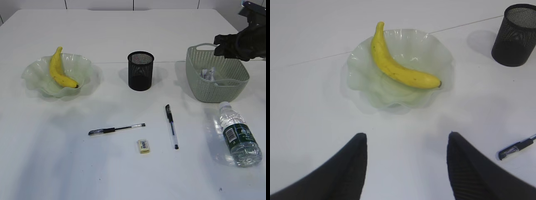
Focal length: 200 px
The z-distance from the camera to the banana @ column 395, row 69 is 424mm.
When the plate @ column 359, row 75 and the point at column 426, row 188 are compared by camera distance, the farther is the plate @ column 359, row 75.
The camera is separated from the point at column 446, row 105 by 414mm.
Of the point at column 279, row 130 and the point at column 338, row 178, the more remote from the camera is the point at column 279, row 130.
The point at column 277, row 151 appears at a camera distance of 383mm.
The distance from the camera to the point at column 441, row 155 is 356mm.
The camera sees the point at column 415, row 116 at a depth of 404mm.
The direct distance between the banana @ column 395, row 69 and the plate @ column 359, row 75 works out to 76mm.
